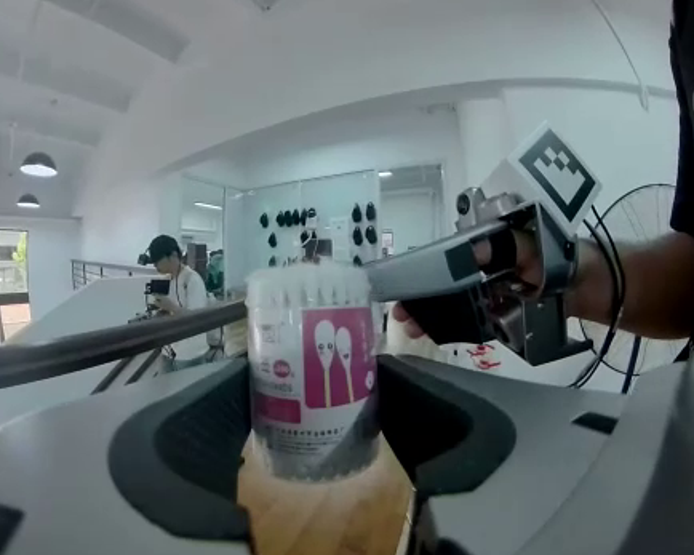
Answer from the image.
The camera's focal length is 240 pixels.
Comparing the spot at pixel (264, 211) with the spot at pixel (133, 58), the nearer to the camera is the spot at pixel (133, 58).
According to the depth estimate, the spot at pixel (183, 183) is 10 feet from the camera.
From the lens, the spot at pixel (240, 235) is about 13 feet away.
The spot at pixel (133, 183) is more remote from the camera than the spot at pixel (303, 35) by 3 feet.
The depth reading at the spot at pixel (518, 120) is 4 feet.
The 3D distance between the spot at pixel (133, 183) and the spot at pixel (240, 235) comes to 7 feet.
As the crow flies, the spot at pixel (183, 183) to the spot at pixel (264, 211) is 5 feet.
